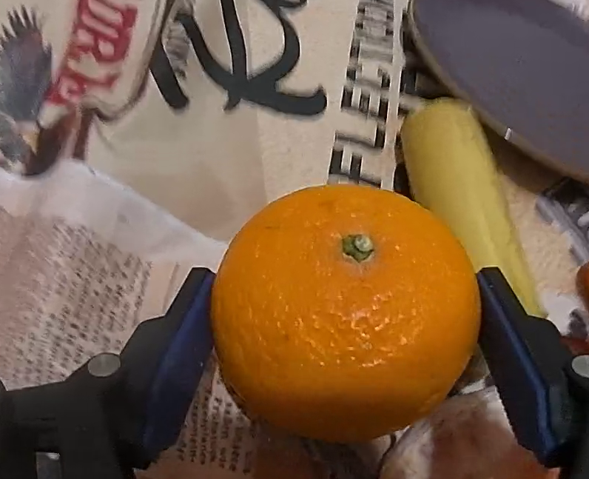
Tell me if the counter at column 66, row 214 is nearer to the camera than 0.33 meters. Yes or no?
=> Yes
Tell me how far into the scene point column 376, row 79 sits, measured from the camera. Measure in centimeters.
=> Around 21.5 centimeters
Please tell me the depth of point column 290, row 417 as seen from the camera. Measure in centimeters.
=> Around 9.7 centimeters
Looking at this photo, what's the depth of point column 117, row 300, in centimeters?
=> Around 14.4 centimeters
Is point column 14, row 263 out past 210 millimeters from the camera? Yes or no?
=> No
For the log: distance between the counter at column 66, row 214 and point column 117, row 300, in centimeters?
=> Around 3.3 centimeters
